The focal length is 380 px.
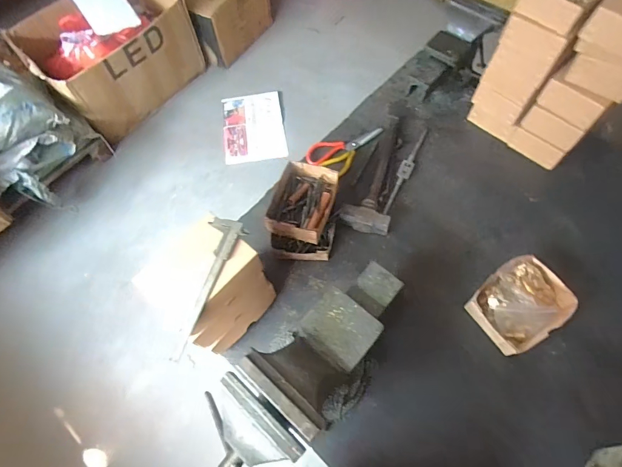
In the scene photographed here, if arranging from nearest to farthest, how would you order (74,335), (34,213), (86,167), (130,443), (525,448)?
(525,448) → (130,443) → (74,335) → (34,213) → (86,167)

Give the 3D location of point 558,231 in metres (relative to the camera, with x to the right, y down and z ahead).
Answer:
(0.550, -0.005, 0.840)

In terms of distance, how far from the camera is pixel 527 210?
871 millimetres

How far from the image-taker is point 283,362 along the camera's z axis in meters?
0.570

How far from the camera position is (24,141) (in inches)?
57.49

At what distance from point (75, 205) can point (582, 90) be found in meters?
1.821

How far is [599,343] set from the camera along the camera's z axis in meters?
0.770

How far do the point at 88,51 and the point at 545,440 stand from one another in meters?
1.984

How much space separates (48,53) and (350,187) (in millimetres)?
1780

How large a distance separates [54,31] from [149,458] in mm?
1884

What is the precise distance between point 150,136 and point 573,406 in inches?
74.41

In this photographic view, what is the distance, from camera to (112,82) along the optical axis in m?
1.642

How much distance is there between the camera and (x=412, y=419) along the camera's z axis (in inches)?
28.17

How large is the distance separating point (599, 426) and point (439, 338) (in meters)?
0.302

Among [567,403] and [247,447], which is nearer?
[247,447]

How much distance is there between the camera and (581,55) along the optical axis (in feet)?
2.370

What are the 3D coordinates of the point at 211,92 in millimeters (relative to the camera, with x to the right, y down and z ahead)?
(-507, -721, 1935)

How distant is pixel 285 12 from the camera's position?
2089 millimetres

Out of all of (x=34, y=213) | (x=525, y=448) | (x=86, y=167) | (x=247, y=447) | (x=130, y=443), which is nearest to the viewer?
(x=247, y=447)

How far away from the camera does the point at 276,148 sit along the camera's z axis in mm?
1794

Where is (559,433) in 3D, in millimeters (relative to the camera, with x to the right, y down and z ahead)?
(450, 362, 686)

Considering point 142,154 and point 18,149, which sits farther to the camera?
point 142,154

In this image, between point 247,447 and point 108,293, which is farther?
point 108,293
